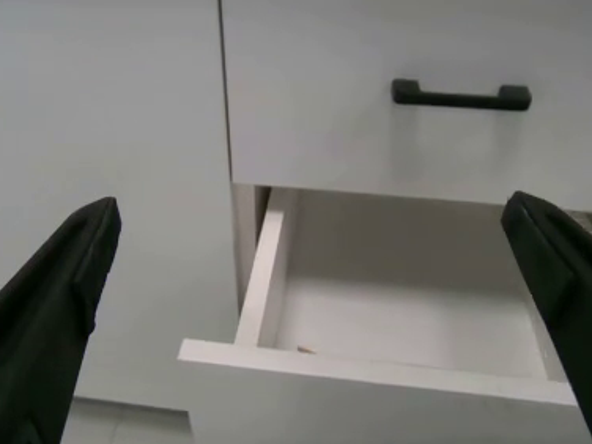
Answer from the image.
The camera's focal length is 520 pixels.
Question: Estimate the distance from the camera to the spot at pixel (109,394). Measure in cm. Just the number.
Answer: 70.0

Question: Given 92 cm, is the spot at pixel (394,342) nearer the camera than that? True or false?
Answer: True

Question: Is the spot at pixel (487,150) nearer than 90 cm to the camera or not? True or false?
Answer: True

Question: Which object has the greater depth, the spot at pixel (32,301) or the spot at pixel (386,24)?
Answer: spot at pixel (386,24)

Question: How far does the camera sit from the spot at pixel (158,32), in cm? Just the number.
Answer: 39.0

Question: How far is the spot at pixel (487,150) located from the spot at pixel (394,342), in cm? Just the number.
Answer: 22.6

Question: Please report the distance between the lens and the spot at pixel (161,432). Measure in cm. Just the number.
Answer: 75.8

